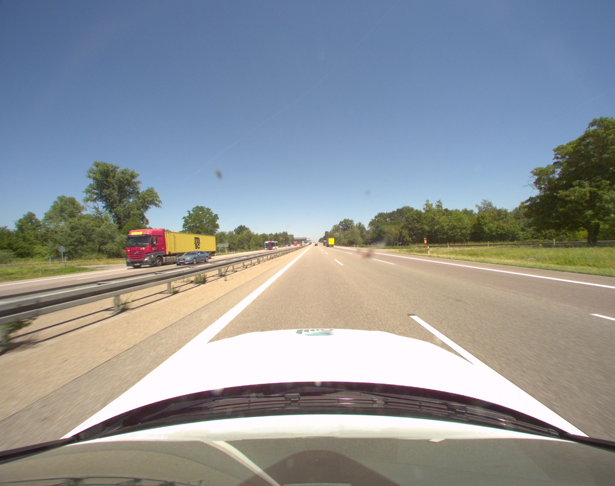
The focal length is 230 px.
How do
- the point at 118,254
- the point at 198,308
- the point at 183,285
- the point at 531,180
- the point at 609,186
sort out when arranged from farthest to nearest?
the point at 118,254 → the point at 531,180 → the point at 609,186 → the point at 183,285 → the point at 198,308

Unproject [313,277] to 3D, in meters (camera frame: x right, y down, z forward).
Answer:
(0.07, 1.62, 10.66)

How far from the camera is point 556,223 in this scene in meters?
25.3

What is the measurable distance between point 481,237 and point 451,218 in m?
8.85

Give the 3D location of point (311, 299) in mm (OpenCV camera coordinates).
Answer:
(-2, 1564, 6313)

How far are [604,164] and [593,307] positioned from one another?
2782 cm

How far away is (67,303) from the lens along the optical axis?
4.10 metres

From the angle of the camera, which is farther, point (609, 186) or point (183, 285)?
point (609, 186)

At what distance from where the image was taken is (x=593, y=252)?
17.4 meters

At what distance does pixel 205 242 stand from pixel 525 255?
3696 centimetres

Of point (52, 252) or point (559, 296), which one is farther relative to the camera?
point (52, 252)

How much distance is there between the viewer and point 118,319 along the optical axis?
191 inches

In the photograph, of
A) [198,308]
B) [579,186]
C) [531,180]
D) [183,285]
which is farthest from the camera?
[531,180]

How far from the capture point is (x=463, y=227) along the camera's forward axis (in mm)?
64632

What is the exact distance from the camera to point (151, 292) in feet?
25.8

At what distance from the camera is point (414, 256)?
83.2 feet

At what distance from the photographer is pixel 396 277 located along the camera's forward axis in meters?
10.1

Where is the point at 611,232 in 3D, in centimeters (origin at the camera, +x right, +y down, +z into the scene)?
(5567, -170, 4272)

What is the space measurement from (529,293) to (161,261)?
92.8 ft

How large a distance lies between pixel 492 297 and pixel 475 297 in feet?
1.54

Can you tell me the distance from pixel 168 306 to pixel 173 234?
25.0 m

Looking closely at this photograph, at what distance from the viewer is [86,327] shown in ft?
14.6

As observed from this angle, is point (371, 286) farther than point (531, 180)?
No
